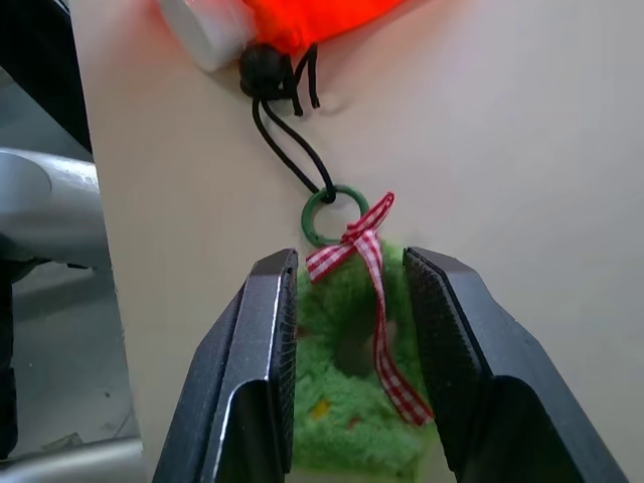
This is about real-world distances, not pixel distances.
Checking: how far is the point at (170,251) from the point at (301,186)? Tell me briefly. They're about 5.2cm apart.
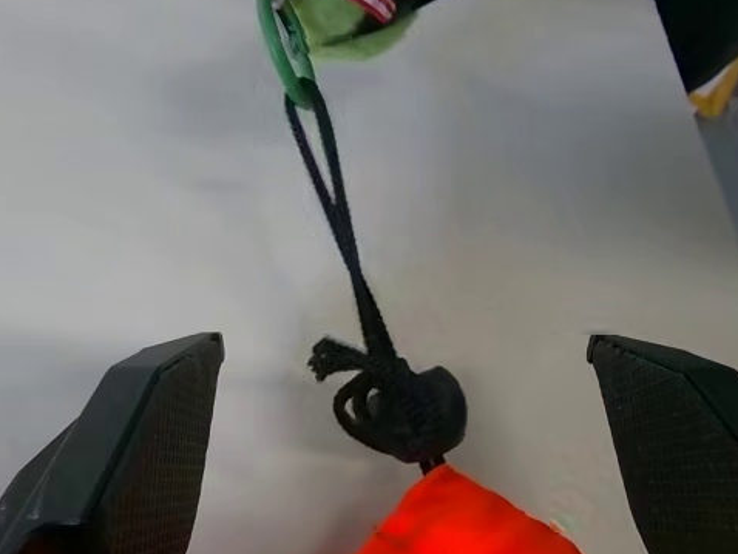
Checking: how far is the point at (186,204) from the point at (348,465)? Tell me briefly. They're about 7.7cm apart.
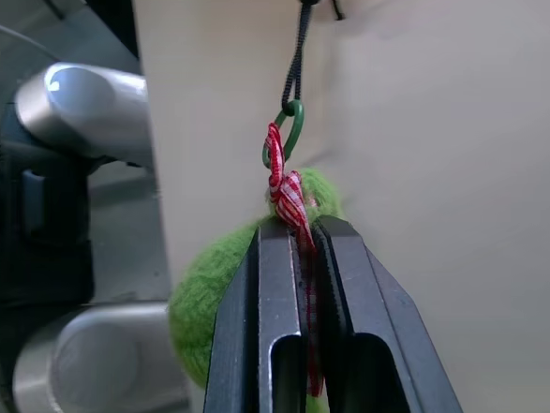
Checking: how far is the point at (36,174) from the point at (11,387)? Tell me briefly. They're about 15.6cm apart.
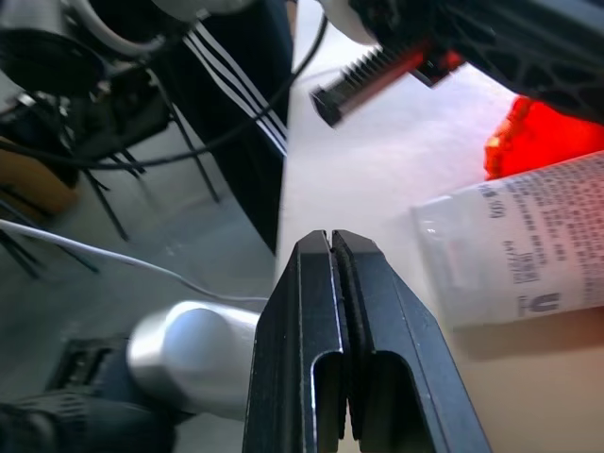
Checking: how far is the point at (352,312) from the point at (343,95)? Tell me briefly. They're about 8.2cm apart.
